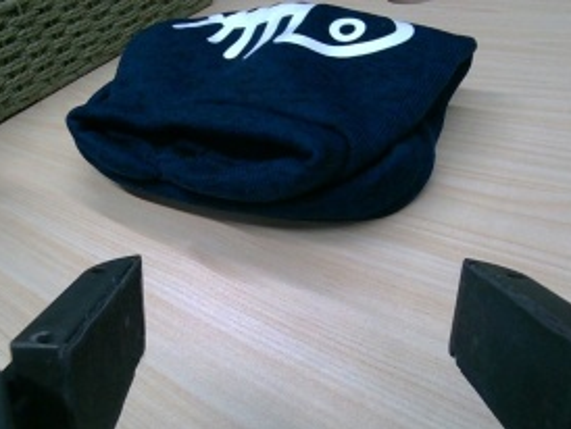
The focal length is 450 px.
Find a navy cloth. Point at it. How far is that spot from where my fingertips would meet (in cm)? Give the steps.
Where the fingertips would meet: at (289, 276), depth ≈ 11.2 cm
Navy cloth: at (265, 113), depth ≈ 20.4 cm
Forward = object depth - fingertip depth = 20.4 - 11.2 = 9.2 cm
Right of the fingertips ≈ -0.3 cm
Down from the fingertips ≈ -6.8 cm
Total distance = √(forward² + right² + down²) = √(9.2² + (-0.3)² + (-6.8)²) = 11.4 cm
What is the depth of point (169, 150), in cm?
22.6
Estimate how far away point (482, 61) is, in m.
0.304
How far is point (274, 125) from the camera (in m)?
0.192
